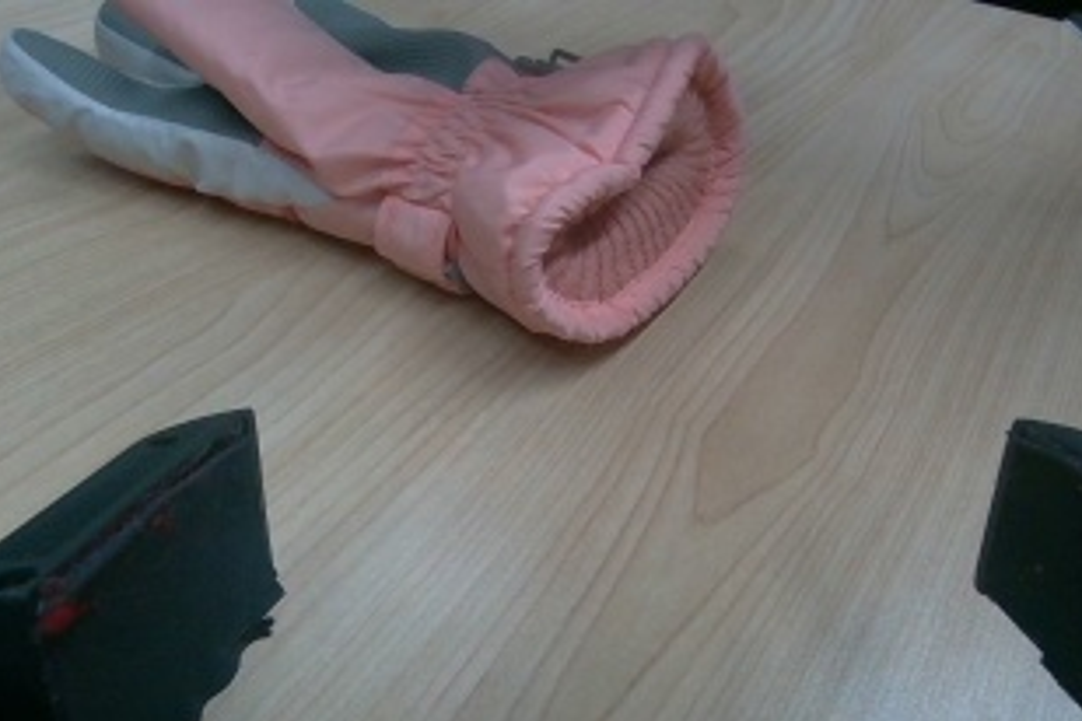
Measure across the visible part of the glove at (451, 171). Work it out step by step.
True size ≈ 19.5 cm
Edge pixels: (60, 132), (729, 199)
Size in pixels = sqrt((729 - 60)^2 + (199 - 132)^2) = 672 px
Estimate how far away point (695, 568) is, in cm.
14.7
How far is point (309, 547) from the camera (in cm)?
14.7
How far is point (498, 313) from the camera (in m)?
0.198
